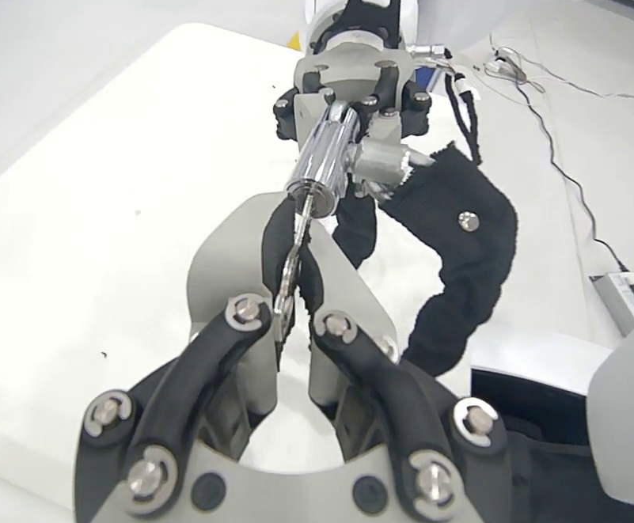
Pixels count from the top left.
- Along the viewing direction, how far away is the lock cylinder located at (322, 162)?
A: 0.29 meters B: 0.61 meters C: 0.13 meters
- C
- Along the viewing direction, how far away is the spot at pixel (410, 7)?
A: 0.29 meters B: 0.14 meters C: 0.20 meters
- A
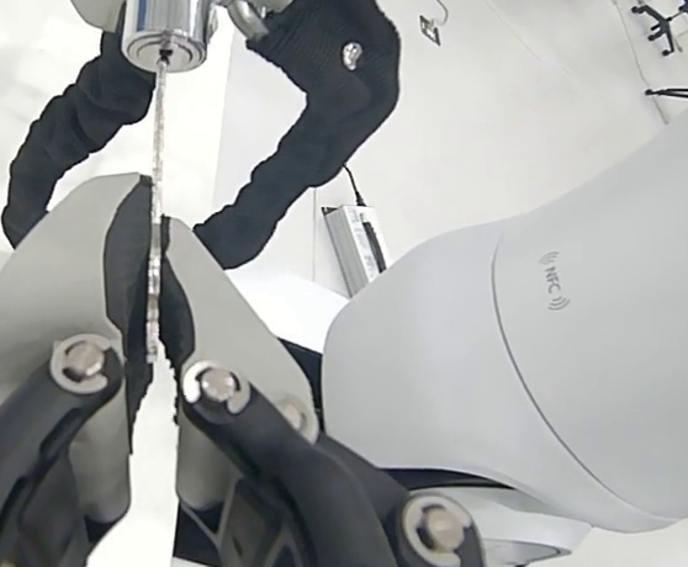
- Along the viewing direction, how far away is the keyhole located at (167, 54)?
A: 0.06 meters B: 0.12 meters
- B
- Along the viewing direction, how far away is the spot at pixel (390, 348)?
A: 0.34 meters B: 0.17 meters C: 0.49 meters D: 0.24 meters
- C
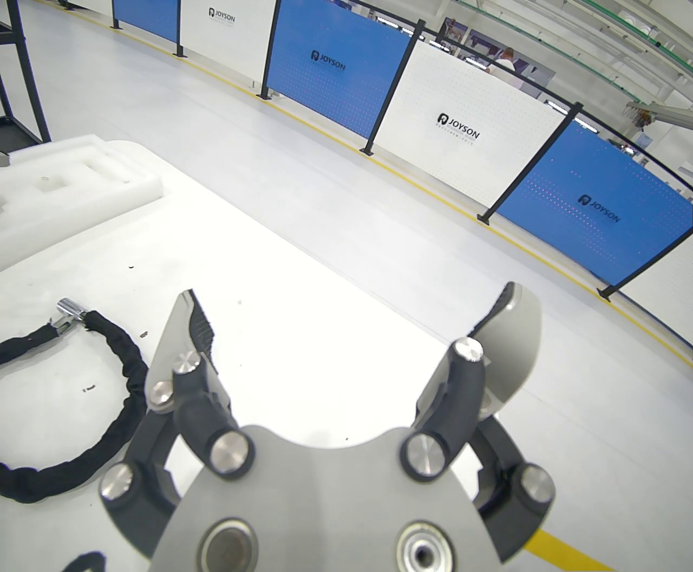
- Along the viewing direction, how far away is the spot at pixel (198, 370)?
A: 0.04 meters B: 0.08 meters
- B
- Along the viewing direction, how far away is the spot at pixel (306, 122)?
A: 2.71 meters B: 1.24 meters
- A
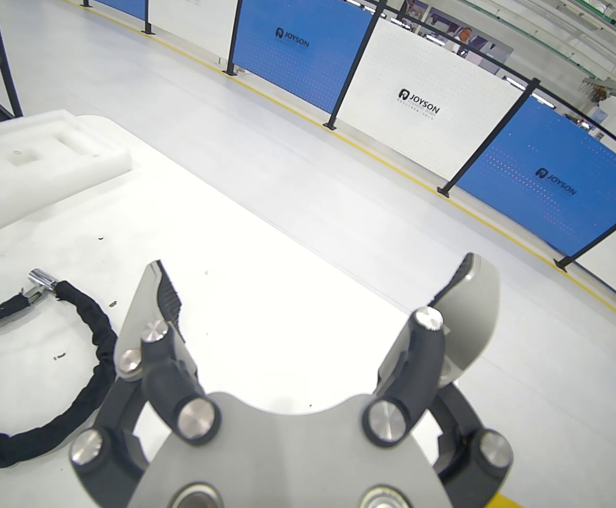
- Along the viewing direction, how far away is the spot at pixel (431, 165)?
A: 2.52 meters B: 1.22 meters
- A
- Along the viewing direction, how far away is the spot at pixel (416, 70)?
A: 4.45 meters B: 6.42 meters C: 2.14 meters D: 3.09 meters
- C
